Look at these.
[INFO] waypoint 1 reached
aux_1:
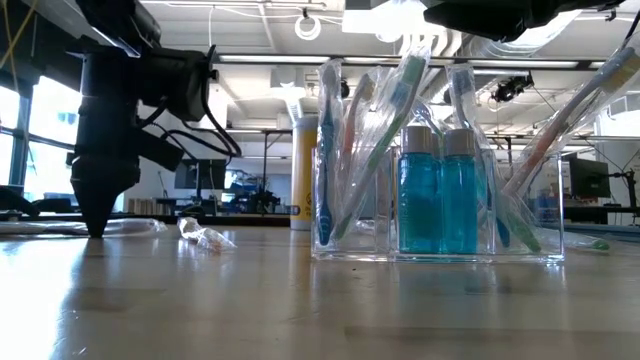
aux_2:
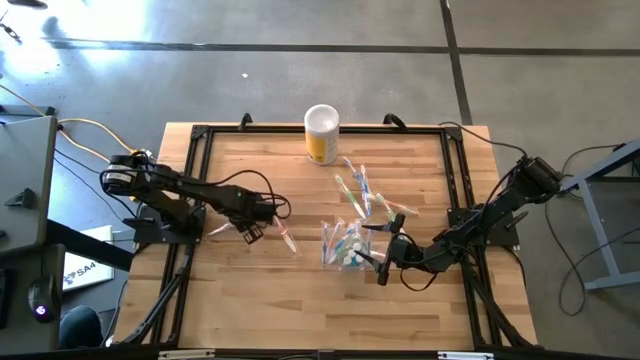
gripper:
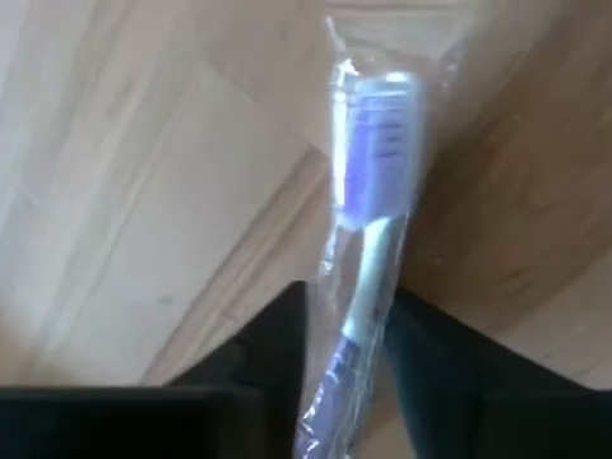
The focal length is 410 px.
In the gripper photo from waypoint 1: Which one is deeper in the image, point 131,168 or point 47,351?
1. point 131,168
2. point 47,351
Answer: 2.
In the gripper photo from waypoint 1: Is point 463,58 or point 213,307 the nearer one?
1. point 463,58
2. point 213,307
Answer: 1.
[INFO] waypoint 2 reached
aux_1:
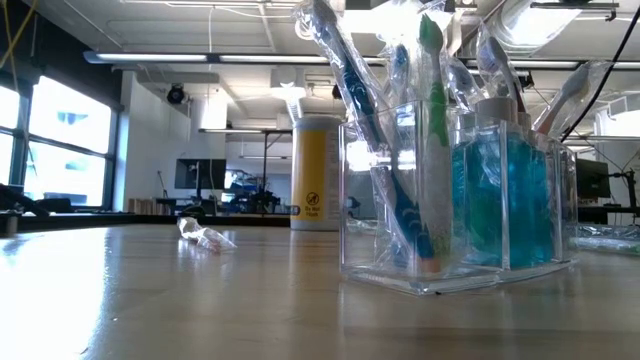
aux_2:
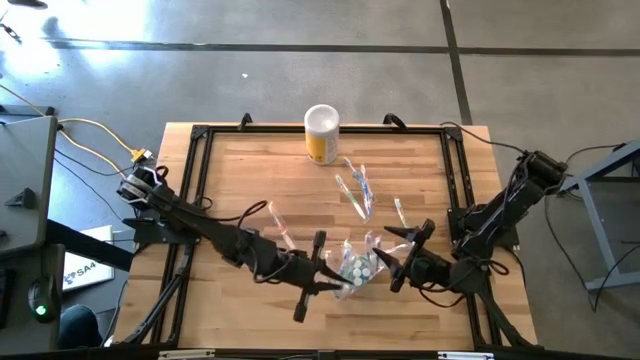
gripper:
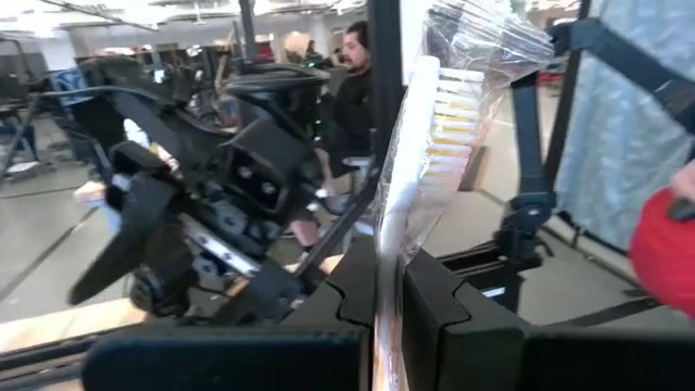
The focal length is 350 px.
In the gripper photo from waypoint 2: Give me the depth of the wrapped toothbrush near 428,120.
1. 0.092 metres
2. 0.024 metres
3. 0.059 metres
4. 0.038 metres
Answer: 1.
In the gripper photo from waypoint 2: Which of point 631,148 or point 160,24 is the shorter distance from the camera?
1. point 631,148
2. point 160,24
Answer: 1.
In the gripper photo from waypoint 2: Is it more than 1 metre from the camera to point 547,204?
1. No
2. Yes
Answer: 1.
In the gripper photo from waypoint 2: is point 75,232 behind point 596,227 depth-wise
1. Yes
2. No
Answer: 1.
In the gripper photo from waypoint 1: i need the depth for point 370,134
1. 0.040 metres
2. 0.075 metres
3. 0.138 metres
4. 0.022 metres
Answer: 2.
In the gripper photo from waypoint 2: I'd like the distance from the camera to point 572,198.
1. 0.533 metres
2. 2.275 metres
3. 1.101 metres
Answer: 2.
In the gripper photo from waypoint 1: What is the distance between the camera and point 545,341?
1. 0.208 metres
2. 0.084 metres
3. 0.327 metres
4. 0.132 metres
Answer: 2.
